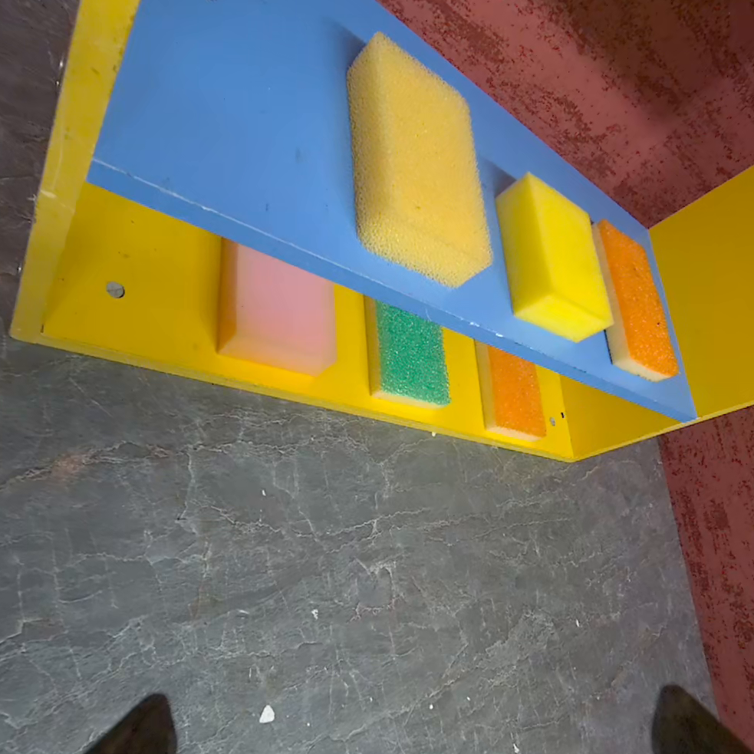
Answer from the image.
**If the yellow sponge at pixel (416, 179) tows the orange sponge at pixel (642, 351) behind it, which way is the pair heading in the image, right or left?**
Left

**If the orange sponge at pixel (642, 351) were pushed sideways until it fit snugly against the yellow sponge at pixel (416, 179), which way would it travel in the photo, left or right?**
Left

